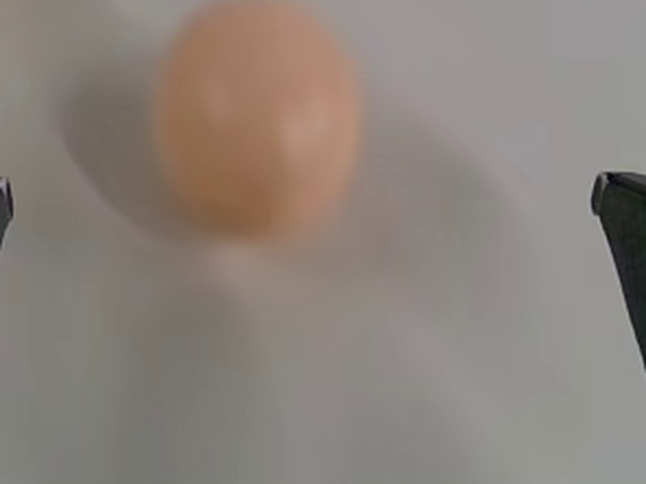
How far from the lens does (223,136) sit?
0.464ft

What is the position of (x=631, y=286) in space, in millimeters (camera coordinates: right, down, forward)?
(35, 5, 101)

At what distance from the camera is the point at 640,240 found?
0.321 feet

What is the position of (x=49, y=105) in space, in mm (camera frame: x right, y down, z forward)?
(-58, -29, 176)

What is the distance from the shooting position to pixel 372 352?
0.16 metres

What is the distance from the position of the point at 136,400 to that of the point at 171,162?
4.1cm

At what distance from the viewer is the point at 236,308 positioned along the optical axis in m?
0.16

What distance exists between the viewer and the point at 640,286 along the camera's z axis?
0.10 m

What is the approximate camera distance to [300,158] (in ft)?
0.47

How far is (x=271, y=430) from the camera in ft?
0.47

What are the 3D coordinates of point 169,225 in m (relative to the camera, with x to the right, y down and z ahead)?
(-0.030, -0.003, 0.165)

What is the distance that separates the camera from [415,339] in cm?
16.0

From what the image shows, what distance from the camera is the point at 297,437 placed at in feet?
0.47
